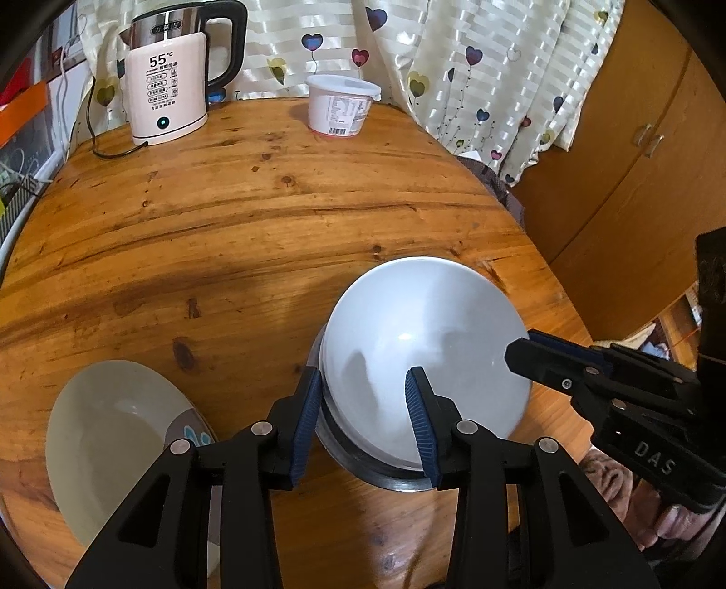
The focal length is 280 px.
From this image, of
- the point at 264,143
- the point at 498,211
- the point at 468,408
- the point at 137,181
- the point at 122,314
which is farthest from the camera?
the point at 498,211

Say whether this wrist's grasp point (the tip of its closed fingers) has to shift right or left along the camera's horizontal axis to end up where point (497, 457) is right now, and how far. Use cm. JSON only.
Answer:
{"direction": "right", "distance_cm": 3.7}

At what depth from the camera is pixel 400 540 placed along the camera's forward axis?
13.6 centimetres

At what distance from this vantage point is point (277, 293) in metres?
0.21

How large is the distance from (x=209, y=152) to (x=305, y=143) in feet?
0.46

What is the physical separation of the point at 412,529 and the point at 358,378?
0.12 meters

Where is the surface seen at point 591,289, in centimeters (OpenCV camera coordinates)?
(80.8, -5.2, 73.4)

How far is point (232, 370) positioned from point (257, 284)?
0.244 feet

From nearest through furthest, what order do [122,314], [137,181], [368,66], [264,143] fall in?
[122,314] → [137,181] → [264,143] → [368,66]

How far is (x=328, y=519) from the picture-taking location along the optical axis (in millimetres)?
137

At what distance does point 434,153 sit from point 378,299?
40.6 cm

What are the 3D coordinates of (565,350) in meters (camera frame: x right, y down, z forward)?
(0.110, 0.025, 0.119)

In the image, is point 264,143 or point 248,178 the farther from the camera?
point 264,143

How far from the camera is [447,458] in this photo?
6.8cm

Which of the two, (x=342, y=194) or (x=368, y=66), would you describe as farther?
(x=368, y=66)

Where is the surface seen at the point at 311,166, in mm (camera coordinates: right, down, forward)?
(-62, -174, 320)

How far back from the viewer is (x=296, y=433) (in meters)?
0.08

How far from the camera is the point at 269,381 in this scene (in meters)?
0.18

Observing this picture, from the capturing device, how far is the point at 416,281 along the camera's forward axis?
0.512 feet

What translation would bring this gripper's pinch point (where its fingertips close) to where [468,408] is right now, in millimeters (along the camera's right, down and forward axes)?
(62, 25, 13)

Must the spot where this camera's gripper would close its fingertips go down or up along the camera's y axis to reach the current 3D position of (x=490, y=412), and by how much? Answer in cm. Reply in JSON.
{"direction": "down", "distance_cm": 2.4}

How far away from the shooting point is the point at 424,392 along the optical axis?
0.10 m

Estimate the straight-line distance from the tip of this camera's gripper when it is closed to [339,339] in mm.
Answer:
20

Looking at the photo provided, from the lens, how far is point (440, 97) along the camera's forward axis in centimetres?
55.6

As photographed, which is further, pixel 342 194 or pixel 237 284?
pixel 342 194

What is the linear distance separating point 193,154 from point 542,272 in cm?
50.8

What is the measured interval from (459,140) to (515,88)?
289 mm
